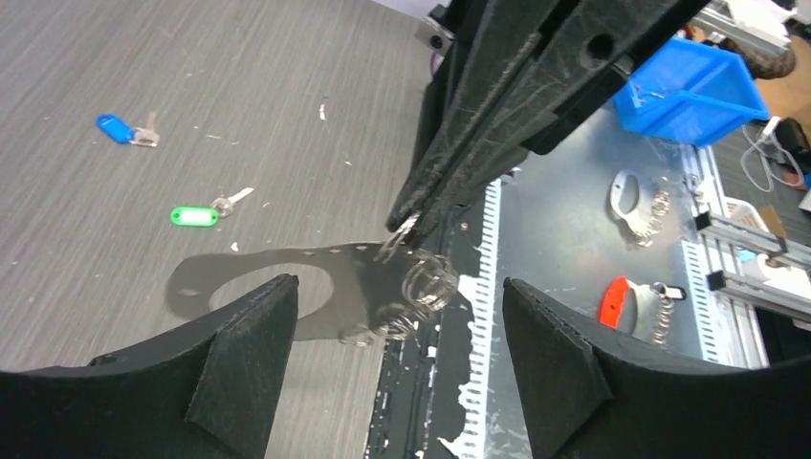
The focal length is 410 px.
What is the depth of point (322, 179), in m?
0.54
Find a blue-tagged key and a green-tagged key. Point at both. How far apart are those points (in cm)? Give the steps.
Blue-tagged key: pixel (111, 124), depth ≈ 47.7 cm
Green-tagged key: pixel (186, 215), depth ≈ 45.9 cm
Offset in the image plane ≈ 14.5 cm
Depth offset = 47.7 - 45.9 = 1.8 cm
Straight-line distance = √(offset in the image plane² + depth offset²) = √(14.5² + 1.8²) = 14.6 cm
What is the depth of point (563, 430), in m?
0.09
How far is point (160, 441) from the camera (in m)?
0.07
